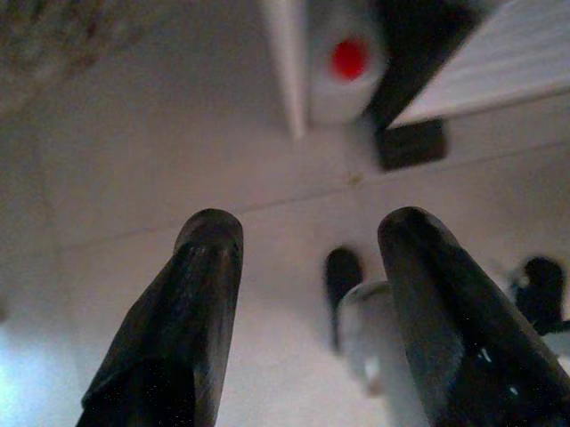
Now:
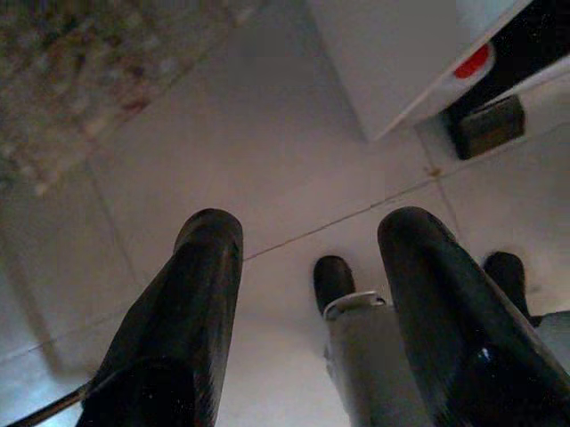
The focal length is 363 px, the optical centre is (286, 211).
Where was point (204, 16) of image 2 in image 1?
out of view
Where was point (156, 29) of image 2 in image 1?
out of view
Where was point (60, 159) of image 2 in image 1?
[3, 99]
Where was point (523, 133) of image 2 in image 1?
[443, 158]
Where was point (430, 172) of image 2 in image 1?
[350, 179]
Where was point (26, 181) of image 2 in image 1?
out of view
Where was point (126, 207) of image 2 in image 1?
[57, 157]
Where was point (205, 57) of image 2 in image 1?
[156, 27]
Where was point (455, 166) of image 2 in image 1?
[374, 178]
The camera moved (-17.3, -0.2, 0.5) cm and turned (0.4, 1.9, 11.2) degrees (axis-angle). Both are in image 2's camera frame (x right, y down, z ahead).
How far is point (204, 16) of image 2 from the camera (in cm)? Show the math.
Same point in image 1: out of view, so can't triangulate
Depth by eye ~ 64.1 cm
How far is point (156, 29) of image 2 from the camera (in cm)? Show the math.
Same point in image 1: out of view, so can't triangulate
Depth by eye ~ 64.4 cm
